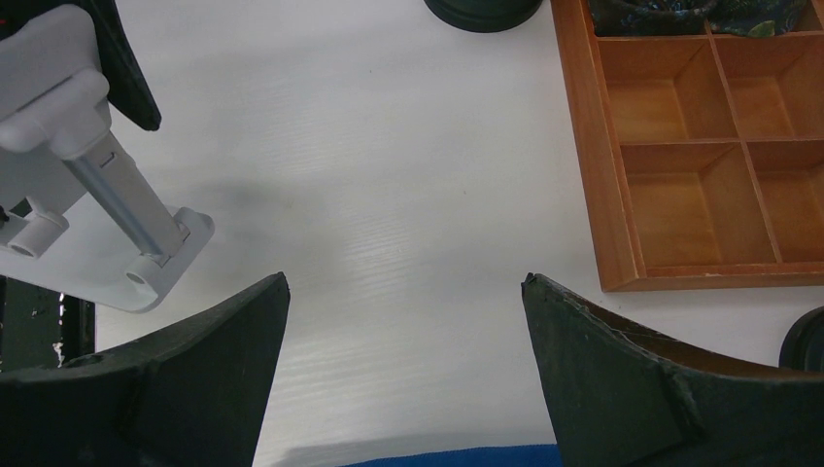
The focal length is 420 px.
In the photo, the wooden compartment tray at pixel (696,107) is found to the right of the gripper.
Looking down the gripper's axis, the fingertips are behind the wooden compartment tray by 19 cm.
